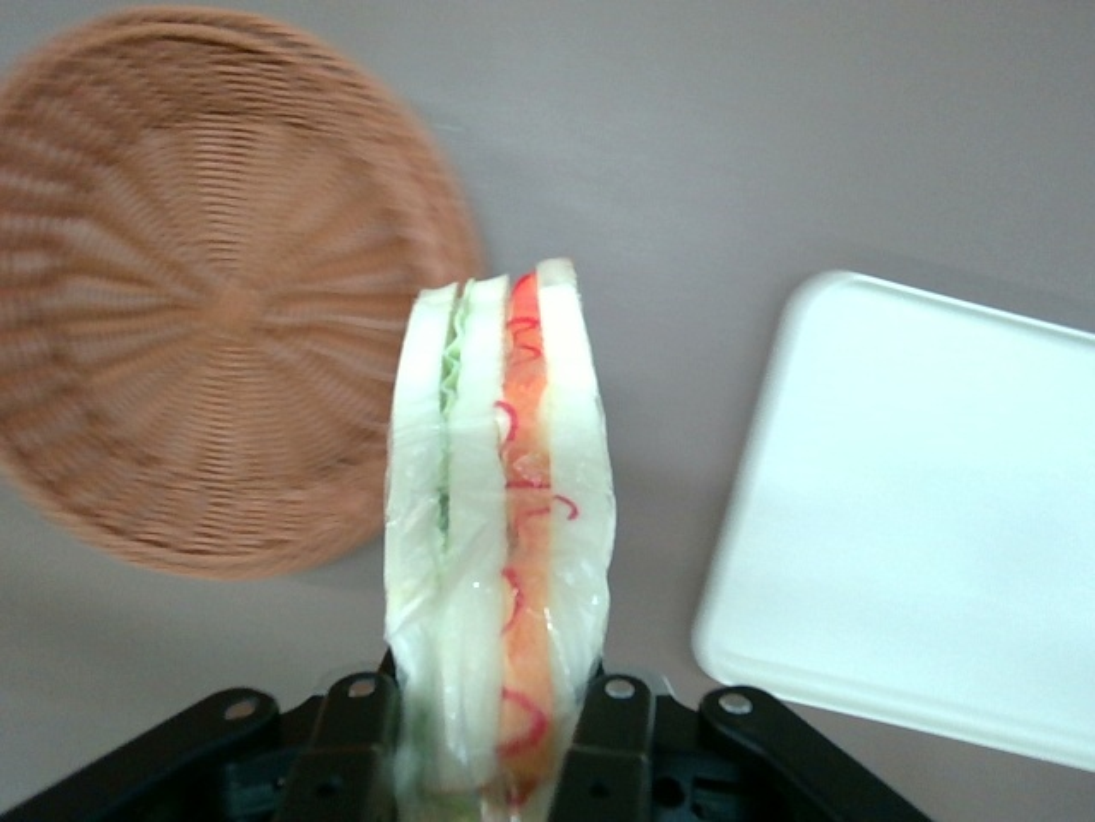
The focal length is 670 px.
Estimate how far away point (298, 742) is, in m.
0.11
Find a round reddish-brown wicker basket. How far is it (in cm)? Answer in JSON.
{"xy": [204, 293], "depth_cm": 38.4}
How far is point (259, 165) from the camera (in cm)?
37.1
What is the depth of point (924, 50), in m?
0.38
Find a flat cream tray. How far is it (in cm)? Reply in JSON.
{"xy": [933, 514], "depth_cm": 40.8}
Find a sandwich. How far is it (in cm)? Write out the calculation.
Pixel: (498, 531)
Opposite edges: (385, 540), (613, 540)
Apparent span = 613 - 385 = 228 px
Real span ≈ 5.0 cm
Distance from the camera = focal length × real span / apparent span = 670 × 5.0 / 228 = 14.7 cm
